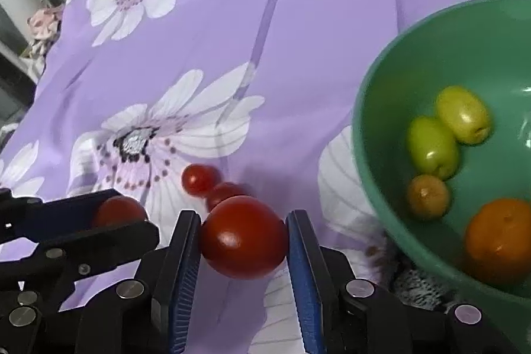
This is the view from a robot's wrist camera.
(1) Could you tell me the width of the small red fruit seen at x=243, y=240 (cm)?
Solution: about 2.7 centimetres
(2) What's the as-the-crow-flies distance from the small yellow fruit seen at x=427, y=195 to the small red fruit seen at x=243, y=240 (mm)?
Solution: about 134 millimetres
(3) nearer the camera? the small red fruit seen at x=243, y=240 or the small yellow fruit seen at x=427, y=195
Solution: the small red fruit
